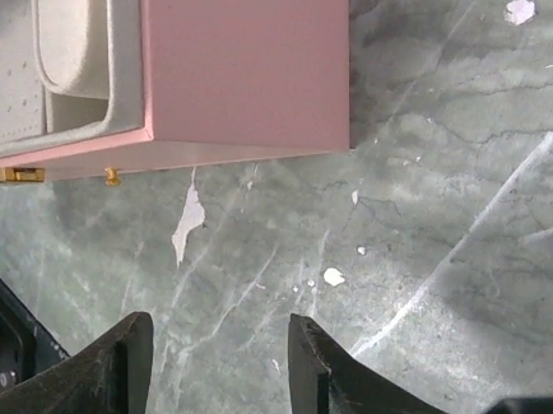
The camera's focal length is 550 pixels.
Is the pink box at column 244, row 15 positioned less than 1.9in from the arm's fingertips?
no
